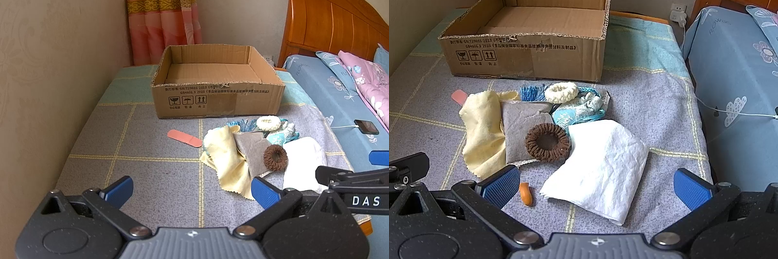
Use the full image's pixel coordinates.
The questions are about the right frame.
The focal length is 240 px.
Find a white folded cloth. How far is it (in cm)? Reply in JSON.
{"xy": [602, 168], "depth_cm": 22.5}
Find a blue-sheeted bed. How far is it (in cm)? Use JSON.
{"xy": [766, 92], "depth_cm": 56.9}
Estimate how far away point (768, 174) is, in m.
0.48
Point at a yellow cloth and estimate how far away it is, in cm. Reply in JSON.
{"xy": [482, 130], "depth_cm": 24.3}
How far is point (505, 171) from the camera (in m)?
0.12
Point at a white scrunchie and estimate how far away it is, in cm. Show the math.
Position in the image: (561, 92)
Opposite edges: (544, 94), (578, 91)
Size in the image = √((578 − 544)² + (94 − 91)²) = 34 px
Real size ≈ 4.1 cm
Depth = focal length × real size ÷ size in the image = 240 × 4.1 ÷ 34 = 28.9 cm
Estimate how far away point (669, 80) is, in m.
0.36
